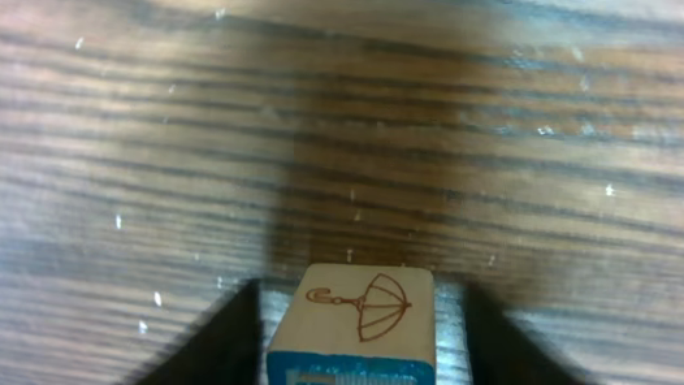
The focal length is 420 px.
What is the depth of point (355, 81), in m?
0.09
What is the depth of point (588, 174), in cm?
9.0
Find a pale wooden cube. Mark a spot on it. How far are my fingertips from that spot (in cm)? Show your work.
Where the fingertips would meet: at (372, 304), depth ~ 9.5 cm
Pale wooden cube: at (355, 333), depth ~ 7.6 cm
Forward = object depth - fingertip depth = 7.6 - 9.5 = -1.9 cm
Right of the fingertips ~ -0.3 cm
Down from the fingertips ~ -0.2 cm
Total distance = sqrt(forward**2 + right**2 + down**2) = sqrt((-1.9)**2 + (-0.3)**2 + (-0.2)**2) = 1.9 cm
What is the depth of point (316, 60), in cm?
9.1
